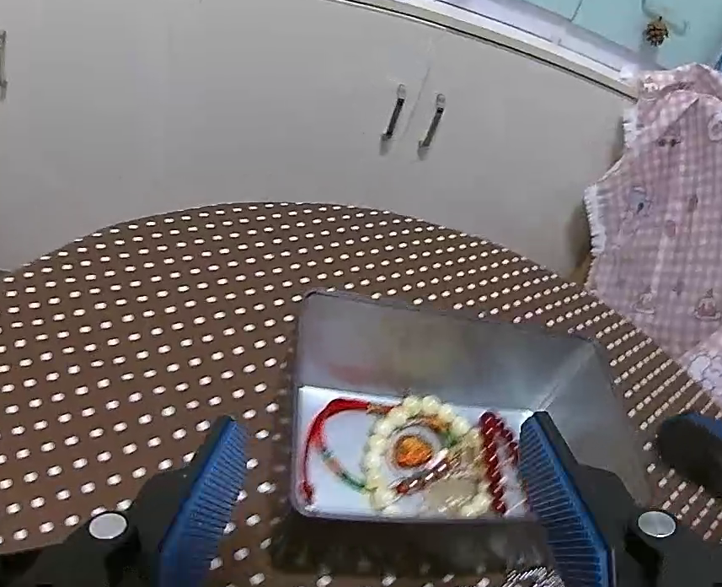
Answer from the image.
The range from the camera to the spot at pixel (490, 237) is 102.8 cm.
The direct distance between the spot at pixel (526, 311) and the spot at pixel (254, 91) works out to 60.5 cm.
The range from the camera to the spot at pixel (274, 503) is 20.2 cm.
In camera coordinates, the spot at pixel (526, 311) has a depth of 34.0 cm.
